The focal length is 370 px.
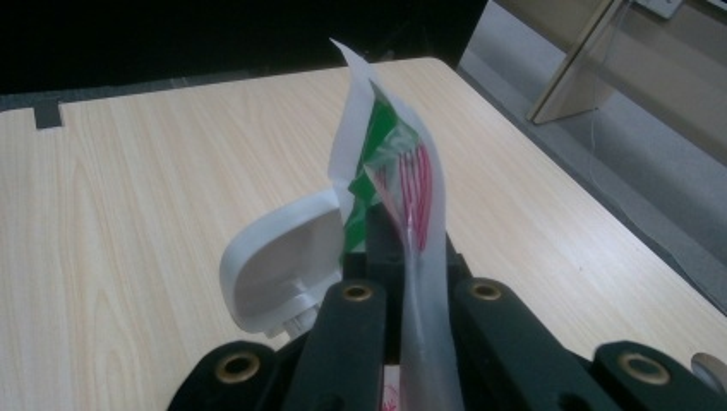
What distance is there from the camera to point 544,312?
13.99 inches

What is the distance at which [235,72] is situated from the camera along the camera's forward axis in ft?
2.58

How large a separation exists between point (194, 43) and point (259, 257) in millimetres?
694

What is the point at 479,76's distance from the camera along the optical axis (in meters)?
2.03

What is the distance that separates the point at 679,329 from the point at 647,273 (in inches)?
2.55

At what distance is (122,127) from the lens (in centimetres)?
39.3

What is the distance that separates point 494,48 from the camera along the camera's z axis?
7.480ft

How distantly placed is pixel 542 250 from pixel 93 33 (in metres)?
0.74

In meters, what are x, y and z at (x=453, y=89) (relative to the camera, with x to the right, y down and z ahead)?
(0.141, -0.180, 0.580)

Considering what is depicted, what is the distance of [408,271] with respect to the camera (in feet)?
0.27

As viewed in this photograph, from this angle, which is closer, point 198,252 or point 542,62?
point 198,252

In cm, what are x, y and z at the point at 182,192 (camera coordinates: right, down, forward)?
(-17.3, -1.2, 35.7)

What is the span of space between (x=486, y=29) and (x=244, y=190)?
2.54 m

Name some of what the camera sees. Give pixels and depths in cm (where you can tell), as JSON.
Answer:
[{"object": "lid", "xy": [280, 264], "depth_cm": 15.6}, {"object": "packet", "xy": [403, 180]}]

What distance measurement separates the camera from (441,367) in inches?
2.73

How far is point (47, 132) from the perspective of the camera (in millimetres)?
369

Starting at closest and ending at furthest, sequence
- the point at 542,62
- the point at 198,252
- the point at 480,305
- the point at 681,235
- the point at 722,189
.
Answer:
the point at 480,305 → the point at 198,252 → the point at 681,235 → the point at 722,189 → the point at 542,62

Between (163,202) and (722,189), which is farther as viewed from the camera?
(722,189)
